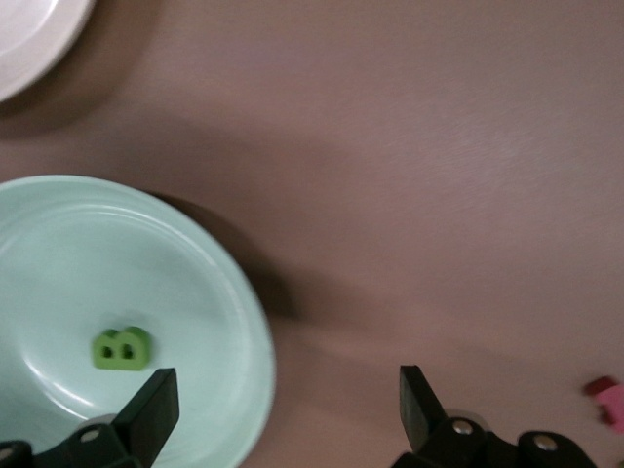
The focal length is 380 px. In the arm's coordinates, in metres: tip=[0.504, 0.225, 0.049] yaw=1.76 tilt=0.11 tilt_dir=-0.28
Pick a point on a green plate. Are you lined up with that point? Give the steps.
Green plate: pixel (118, 245)
Going straight down, the gripper lands at: (299, 317)
Gap right in the image ≈ -0.099 m
Gap up in the image ≈ 0.045 m
Image right, in the arm's axes = (cos(yaw), sin(yaw)) = (cos(1.76), sin(1.76)) = (-0.188, 0.982)
Image up, in the arm's axes = (-sin(yaw), cos(yaw)) = (-0.982, -0.188)
Move = gap right × image right + gap up × image up = -0.099 × (-0.188, 0.982) + 0.045 × (-0.982, -0.188) = (-0.026, -0.106) m
Target = tip + move = (0.504, 0.225) + (-0.026, -0.106) = (0.478, 0.119) m
Distance to move = √((-0.026)² + (-0.106)²) = 0.109 m
Lined up (within 0.02 m)? 0.109 ≥ 0.02, so no
